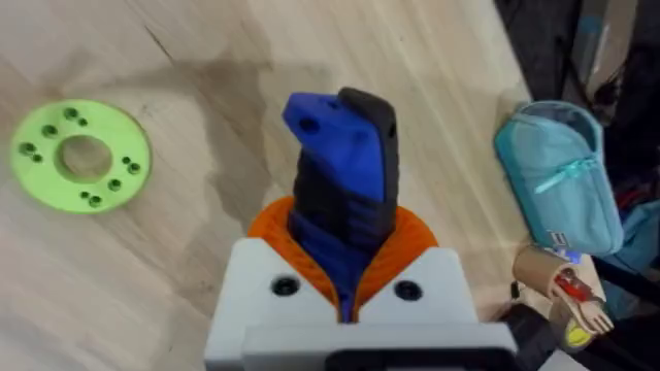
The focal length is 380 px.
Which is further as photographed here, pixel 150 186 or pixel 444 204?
pixel 444 204

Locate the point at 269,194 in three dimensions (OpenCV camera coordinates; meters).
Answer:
(-0.063, 0.014, 0.369)

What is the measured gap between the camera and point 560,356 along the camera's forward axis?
0.536 meters

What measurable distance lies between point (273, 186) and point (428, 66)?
0.208 metres

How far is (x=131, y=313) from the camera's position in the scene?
346 millimetres

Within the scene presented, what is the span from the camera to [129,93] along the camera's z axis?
30.1 centimetres

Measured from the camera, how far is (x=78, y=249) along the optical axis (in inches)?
12.40

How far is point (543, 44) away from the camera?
1641 mm

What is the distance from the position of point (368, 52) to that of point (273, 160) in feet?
0.467

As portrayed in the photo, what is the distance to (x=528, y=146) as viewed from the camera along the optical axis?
0.431 metres

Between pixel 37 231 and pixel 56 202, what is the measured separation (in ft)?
0.134

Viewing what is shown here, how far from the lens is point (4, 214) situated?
28.9 centimetres

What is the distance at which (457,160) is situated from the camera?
0.452 meters

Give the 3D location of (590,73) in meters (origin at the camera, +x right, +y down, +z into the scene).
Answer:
(1.118, -0.467, 1.645)

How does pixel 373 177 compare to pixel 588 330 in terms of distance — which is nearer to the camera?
pixel 373 177

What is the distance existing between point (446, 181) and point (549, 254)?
204 millimetres

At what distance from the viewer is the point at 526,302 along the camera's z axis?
57.6 centimetres

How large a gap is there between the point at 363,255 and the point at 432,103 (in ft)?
0.995

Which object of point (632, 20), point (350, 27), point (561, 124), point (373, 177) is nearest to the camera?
point (373, 177)

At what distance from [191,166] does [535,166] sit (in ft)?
1.233

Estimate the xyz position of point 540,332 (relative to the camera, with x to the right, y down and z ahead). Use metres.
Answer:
(0.290, 0.214, 0.529)

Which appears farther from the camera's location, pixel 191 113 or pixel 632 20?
pixel 632 20

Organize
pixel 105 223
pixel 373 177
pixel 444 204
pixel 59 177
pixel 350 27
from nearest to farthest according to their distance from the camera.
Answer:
pixel 373 177 → pixel 59 177 → pixel 105 223 → pixel 350 27 → pixel 444 204
